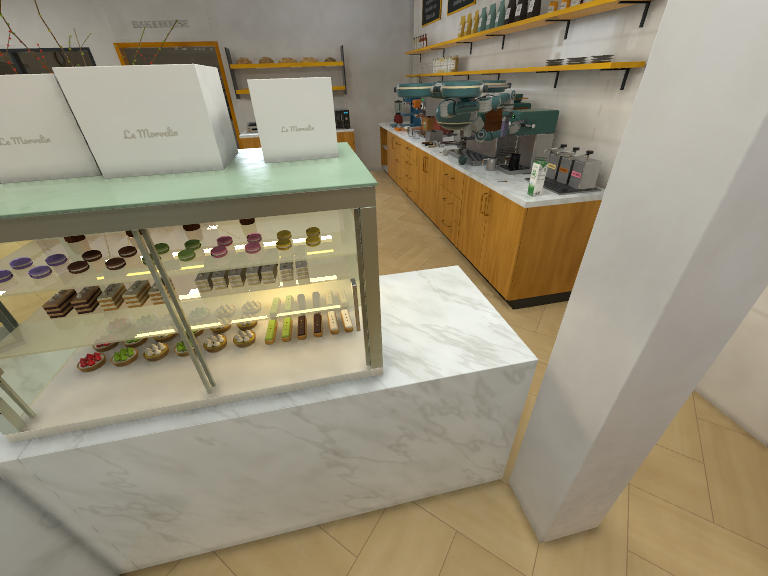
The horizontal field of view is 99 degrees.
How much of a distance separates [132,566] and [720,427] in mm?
2834

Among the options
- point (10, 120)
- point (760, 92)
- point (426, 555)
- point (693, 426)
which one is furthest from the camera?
point (693, 426)

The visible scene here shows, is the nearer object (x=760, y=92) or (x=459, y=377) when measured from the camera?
(x=760, y=92)

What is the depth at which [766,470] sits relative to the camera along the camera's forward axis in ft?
5.112

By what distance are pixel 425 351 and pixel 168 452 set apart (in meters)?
0.871

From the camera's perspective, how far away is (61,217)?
0.669 m

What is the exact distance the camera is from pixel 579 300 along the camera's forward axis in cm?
94.6

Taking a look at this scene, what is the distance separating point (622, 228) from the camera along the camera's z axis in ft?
2.557

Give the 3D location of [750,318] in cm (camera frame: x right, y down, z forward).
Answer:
(183.4, 15.3, 164.7)

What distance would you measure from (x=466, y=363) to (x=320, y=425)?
1.749 feet

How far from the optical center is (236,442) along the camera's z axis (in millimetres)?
1041

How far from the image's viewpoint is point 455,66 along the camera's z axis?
408.0 centimetres

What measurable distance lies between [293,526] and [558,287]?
2.413 metres

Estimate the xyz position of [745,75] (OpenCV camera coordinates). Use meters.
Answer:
(0.579, -0.340, 0.527)

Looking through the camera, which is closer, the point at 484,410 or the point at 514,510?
the point at 484,410

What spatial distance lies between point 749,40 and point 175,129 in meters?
1.158

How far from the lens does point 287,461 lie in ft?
3.762

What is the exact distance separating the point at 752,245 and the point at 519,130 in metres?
2.286

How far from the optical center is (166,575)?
129.2 cm

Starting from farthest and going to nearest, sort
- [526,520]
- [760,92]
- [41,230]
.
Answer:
[526,520]
[41,230]
[760,92]

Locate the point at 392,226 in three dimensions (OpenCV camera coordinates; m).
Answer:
(0.110, -0.796, 4.260)

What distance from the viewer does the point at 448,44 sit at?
407.2 cm

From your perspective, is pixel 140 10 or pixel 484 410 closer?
pixel 484 410
